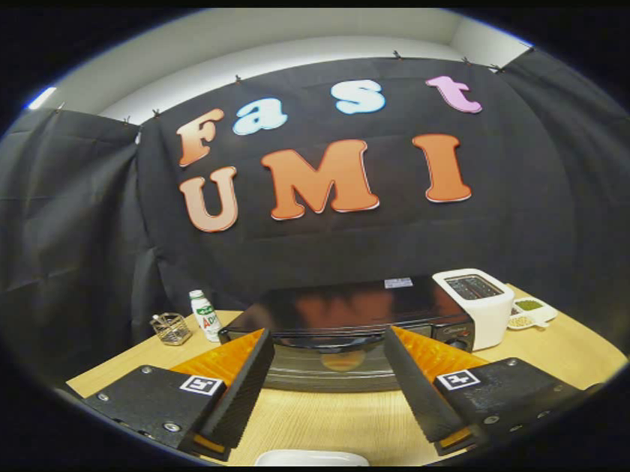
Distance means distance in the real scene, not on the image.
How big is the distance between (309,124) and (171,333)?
898 millimetres

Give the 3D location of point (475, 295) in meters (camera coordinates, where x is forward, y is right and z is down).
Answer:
(0.371, 0.296, 0.123)

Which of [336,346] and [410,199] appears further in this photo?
[410,199]

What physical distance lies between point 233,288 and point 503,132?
1.22 meters

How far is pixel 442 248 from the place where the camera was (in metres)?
0.71

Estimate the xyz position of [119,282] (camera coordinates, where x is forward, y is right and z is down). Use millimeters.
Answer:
(815, -875, 222)

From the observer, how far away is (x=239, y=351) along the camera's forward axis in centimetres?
11.3

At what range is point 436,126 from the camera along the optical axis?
654 millimetres

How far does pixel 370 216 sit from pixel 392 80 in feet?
1.87

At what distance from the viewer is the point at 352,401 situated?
0.924ft

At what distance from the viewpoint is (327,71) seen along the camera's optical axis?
694 mm

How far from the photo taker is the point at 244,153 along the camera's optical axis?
810mm

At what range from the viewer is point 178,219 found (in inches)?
36.40

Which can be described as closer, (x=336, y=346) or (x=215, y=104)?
(x=336, y=346)

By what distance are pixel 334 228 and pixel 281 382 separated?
1.825 feet

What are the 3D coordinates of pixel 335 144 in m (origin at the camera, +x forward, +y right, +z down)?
(0.728, 0.062, -0.335)

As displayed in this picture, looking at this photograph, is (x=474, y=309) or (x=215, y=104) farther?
(x=215, y=104)

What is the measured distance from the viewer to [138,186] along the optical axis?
3.038ft

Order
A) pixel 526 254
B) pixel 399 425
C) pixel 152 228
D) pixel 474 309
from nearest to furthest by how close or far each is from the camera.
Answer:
1. pixel 399 425
2. pixel 474 309
3. pixel 526 254
4. pixel 152 228

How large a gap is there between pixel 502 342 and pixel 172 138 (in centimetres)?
135.7

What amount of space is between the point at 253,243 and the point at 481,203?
31.52 inches

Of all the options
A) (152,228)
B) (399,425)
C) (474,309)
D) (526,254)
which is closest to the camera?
(399,425)

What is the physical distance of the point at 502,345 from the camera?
327mm
